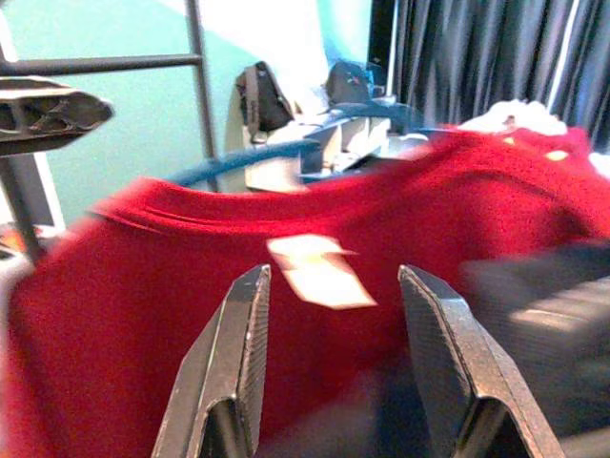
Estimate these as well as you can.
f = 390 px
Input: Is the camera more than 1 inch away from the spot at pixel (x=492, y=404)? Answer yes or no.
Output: Yes.
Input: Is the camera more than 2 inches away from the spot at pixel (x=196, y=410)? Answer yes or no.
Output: Yes.
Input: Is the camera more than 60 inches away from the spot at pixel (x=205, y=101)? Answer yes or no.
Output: No.
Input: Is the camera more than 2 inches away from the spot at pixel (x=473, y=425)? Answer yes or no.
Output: Yes.
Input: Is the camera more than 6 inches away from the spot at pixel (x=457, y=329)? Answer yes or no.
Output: No.
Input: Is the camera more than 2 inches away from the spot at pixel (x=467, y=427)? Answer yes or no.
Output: Yes.
